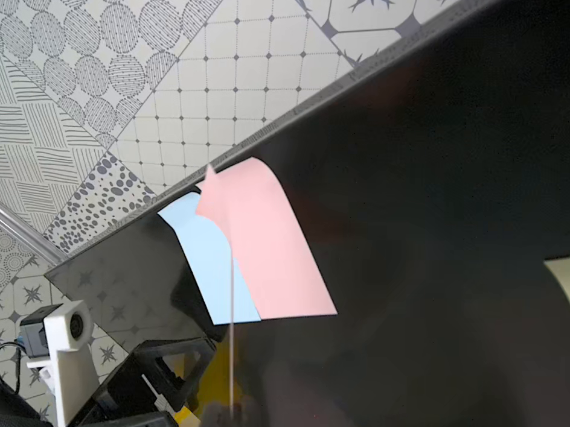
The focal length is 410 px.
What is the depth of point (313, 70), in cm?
50.9
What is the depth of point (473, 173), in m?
0.13
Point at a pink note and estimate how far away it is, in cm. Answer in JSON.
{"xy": [246, 205], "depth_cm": 19.8}
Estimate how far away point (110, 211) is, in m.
0.84
